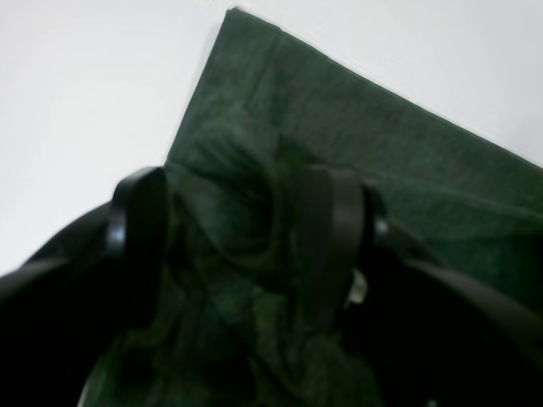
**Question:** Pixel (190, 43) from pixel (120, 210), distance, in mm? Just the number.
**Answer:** 102

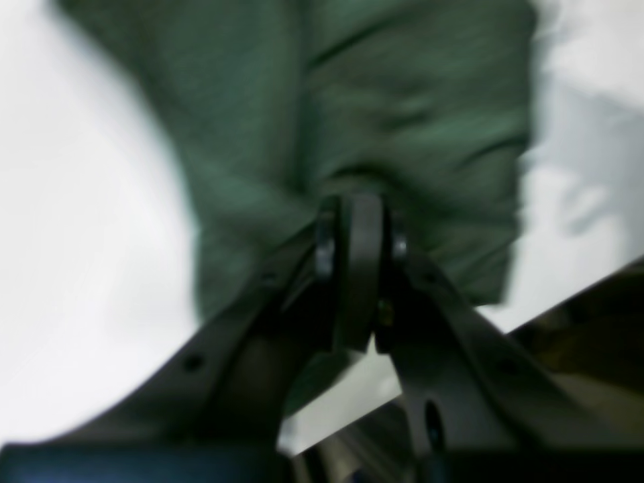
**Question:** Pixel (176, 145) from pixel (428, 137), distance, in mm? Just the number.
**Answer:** 117

